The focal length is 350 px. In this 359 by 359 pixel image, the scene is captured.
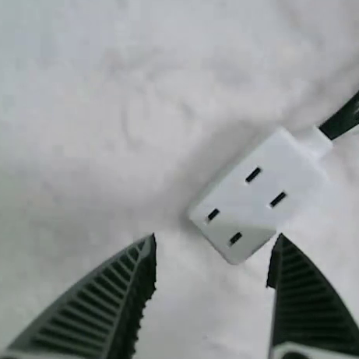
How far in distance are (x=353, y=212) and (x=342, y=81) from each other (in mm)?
55

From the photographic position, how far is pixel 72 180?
0.13 meters

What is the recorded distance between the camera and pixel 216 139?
127mm

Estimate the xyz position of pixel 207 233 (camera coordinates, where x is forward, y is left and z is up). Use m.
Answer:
(0.144, -0.011, -0.022)

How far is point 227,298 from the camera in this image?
6.49 inches

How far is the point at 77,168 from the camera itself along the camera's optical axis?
0.13 metres

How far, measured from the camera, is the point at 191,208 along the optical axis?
0.460 ft

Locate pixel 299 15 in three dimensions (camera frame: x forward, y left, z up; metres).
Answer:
(0.109, -0.036, 0.050)

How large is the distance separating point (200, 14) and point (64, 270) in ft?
0.37

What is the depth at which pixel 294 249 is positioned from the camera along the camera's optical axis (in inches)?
4.55

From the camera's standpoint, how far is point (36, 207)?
136mm

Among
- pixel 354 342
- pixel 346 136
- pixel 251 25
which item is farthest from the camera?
pixel 346 136

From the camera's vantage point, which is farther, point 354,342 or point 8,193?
point 8,193

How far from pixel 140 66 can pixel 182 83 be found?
0.048ft

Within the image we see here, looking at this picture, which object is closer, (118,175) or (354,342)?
(354,342)

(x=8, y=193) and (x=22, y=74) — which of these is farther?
(x=8, y=193)

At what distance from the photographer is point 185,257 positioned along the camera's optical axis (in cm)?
15.2

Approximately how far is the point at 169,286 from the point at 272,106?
89mm

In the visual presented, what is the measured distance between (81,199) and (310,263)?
0.275ft

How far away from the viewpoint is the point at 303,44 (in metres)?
0.11

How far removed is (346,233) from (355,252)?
12 mm

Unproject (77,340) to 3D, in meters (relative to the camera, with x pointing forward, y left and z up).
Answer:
(0.081, 0.023, -0.037)

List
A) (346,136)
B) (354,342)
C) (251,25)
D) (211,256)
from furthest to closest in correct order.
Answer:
(211,256)
(346,136)
(251,25)
(354,342)
